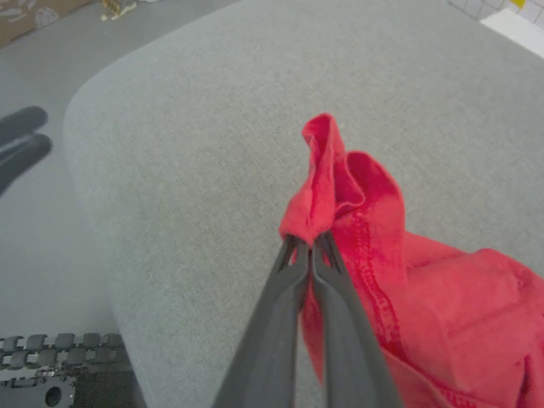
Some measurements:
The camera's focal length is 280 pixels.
Report the point-to-point distance between the point at 376,151 and the point at 213,41. I need it in cm. Roughly is fine. Don't use digits. Answer: Twenty-five centimetres
Determine whether the point at 197,336 is positioned at a distance of less than 40 centimetres from the camera. Reply YES or NO. Answer: YES
Let me know the depth of the point at 213,41. I need it in cm. Roughly is fine. Don't use digits. Answer: Thirty-four centimetres
From the camera's viewpoint, is the point at 134,106 closer in than the point at 376,151? Reply YES or NO. Answer: NO
How far does the point at 141,156 lie from the point of view of this shot, in cm? Roughly is fine. Don't use digits. Answer: Twenty-eight centimetres
The point at 200,254 closer than 32 centimetres to the lens? Reply YES or NO. Answer: YES
What depth does the camera see the point at 45,252 at, in cm? Roughly is fine. Don't use digits. Answer: Seventy centimetres
Estimate the distance that separates the point at 141,156 and the point at 45,252. I need it in cm. Roughly is fine. Don't use digits. Answer: Sixty-one centimetres
